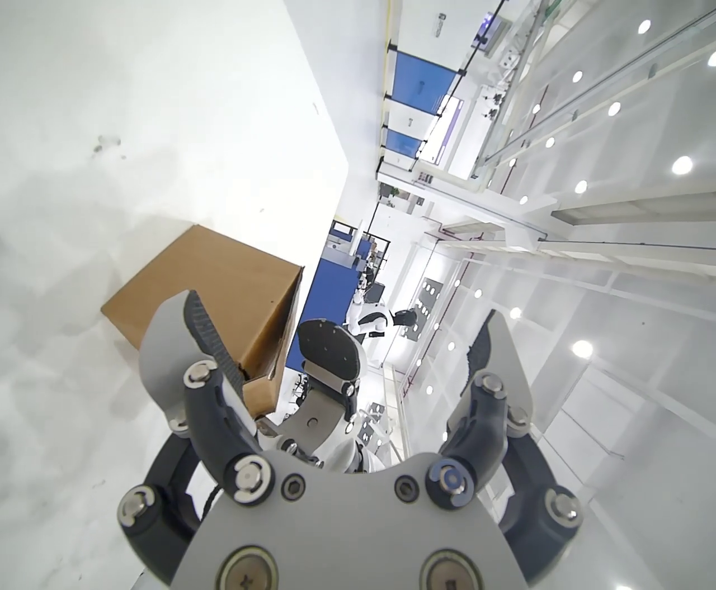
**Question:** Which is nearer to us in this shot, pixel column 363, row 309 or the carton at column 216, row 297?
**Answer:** carton at column 216, row 297

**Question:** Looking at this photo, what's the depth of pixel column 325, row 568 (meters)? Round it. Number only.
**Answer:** 0.05

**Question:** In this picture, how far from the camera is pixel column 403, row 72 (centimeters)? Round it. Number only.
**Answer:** 370

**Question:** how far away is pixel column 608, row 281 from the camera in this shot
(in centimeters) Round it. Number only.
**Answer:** 696

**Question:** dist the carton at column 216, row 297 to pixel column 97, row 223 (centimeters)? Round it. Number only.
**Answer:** 6

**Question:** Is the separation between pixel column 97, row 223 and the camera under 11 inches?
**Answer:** Yes.

